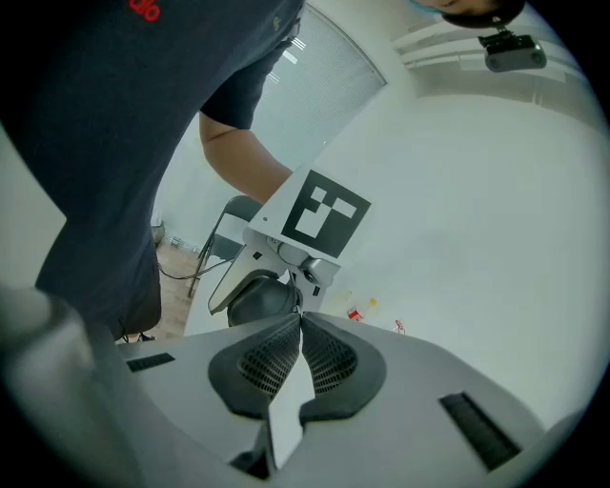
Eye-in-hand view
farther of the point at x=350, y=126 and the point at x=260, y=286 = point at x=350, y=126
which farther the point at x=401, y=320 vs the point at x=354, y=294 = point at x=354, y=294
sensor-to-point at x=396, y=320 distance (millimeters) = 426
distance from the point at x=344, y=124 to the point at x=354, y=294 (millimeters) = 1298
range to the point at x=200, y=220 (millimeters) = 1135
sensor-to-point at x=344, y=124 distance (millimeters) = 995
the point at x=260, y=286–the point at x=350, y=126 distance (millimeters) = 1422
